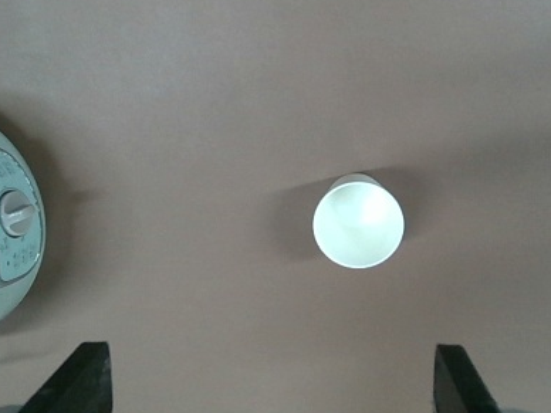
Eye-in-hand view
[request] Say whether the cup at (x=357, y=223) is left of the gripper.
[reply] no
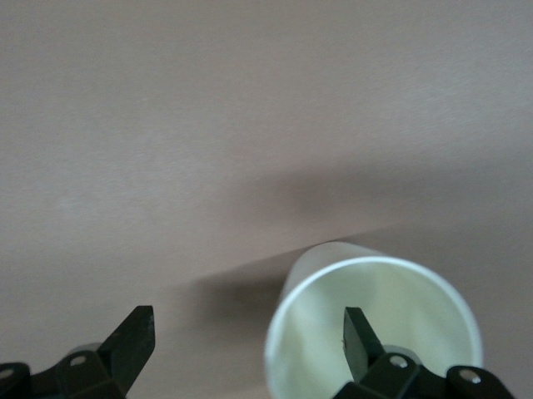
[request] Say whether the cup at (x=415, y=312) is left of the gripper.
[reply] no
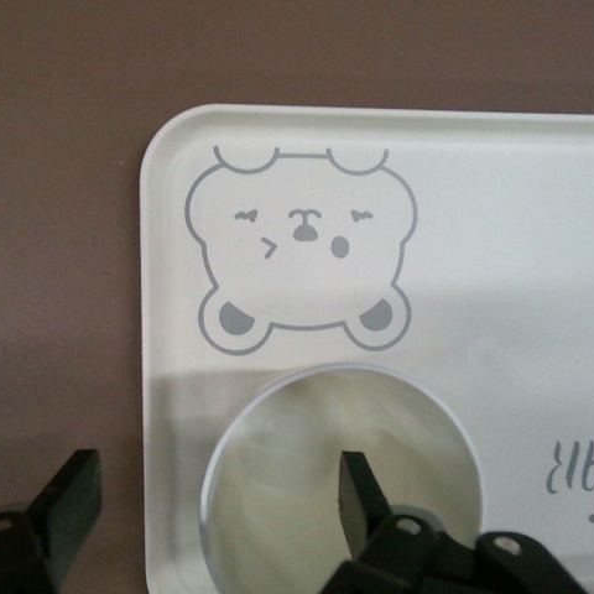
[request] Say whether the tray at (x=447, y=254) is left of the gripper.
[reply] no
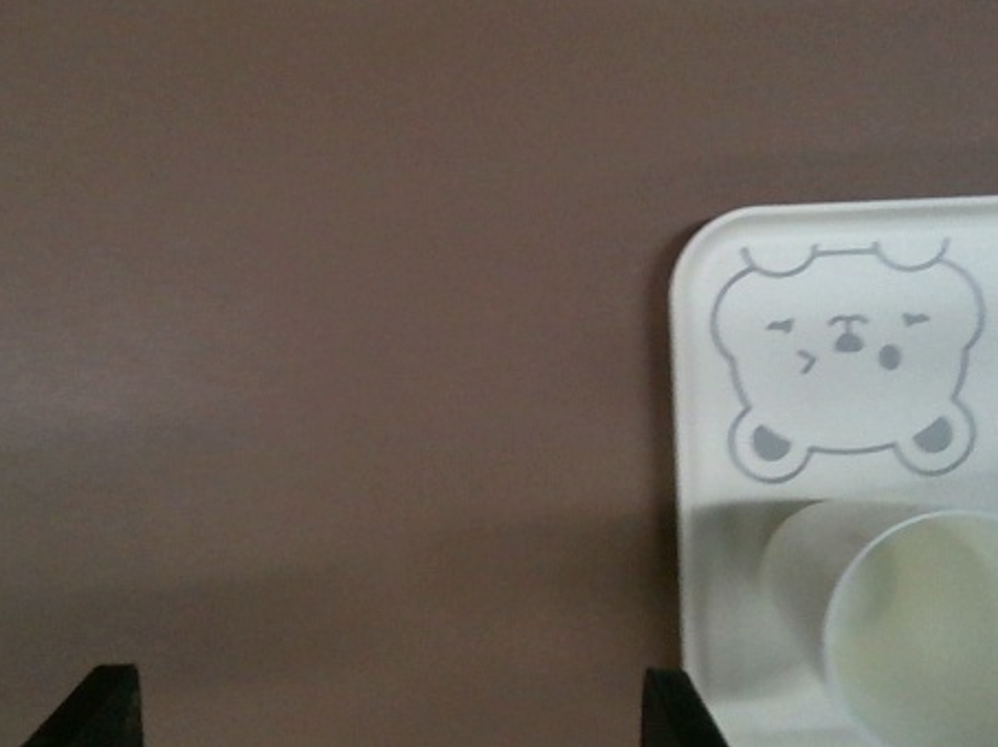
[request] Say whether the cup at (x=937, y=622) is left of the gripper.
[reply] no
